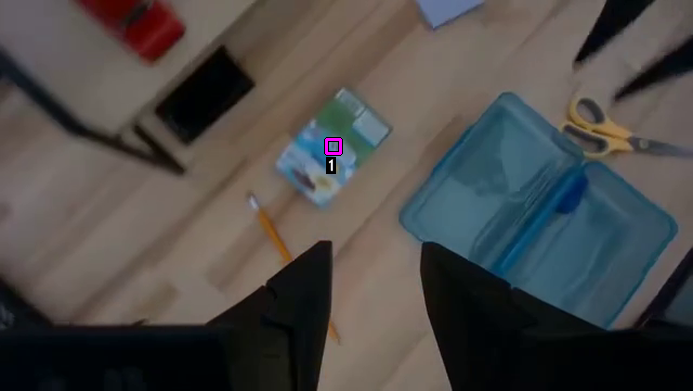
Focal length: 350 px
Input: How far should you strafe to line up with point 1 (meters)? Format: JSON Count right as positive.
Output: {"right_m": -0.028}
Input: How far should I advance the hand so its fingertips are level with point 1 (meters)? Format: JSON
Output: {"estimate_m": 0.269}
